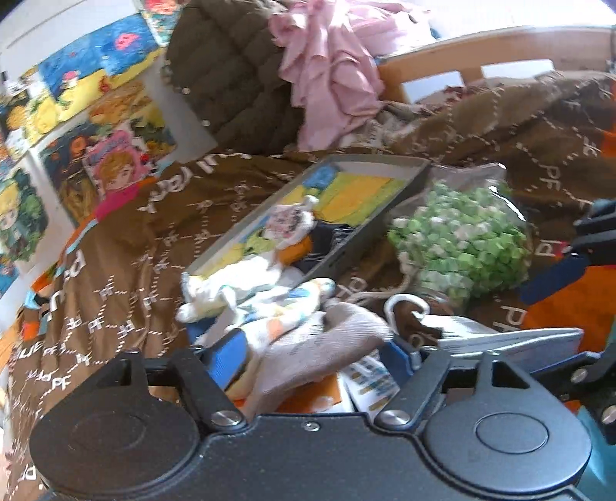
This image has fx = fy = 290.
- How far is the spot at (x=479, y=102) from me, looking through this camera, in cm?
- About 28.8 centimetres
- Tell me the distance from the viewpoint to the spot at (x=431, y=377). Answer in cm.
- About 7.8 centimetres
- Is the spot at (x=195, y=154) nearer than 200 centimetres to the camera or not? True or false?
- True
